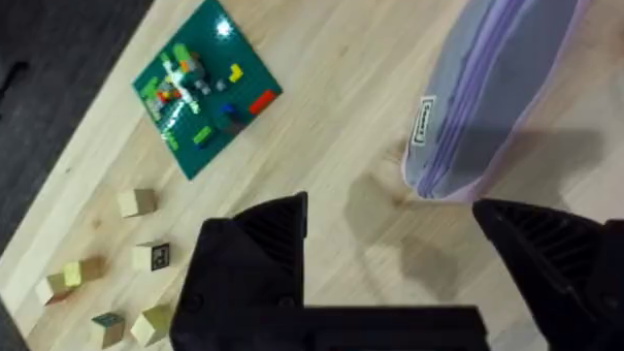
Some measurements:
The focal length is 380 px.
* **the green board at pixel (207, 86) distance from viewpoint (cm):** 43.1
* **nearest to cam (the spot at (392, 4)|the spot at (0, 121)):** spot at (392, 4)
* **depth order the spot at (325, 185) vs the spot at (61, 105) - farther:** spot at (61, 105)
* **the spot at (322, 283) observed depth (cm):** 39.0
* **the spot at (225, 41) camera depth (cm):** 43.8
* **the spot at (160, 218) depth value (cm):** 47.4
